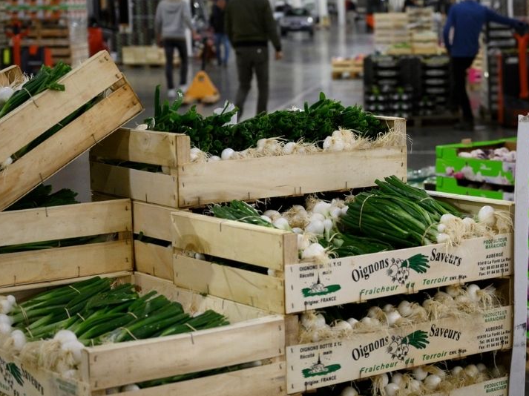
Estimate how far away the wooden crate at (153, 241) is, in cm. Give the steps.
Edge pixels: (153, 204), (152, 276)
Actual size: about 28.5 cm
Apparent size = sqrt((153 - 152)^2 + (276 - 204)^2) = 72 px
Focal length: about 1100 px
Depth = focal length * actual size / apparent size = 1100 * 28.5 / 72 = 435.4 cm
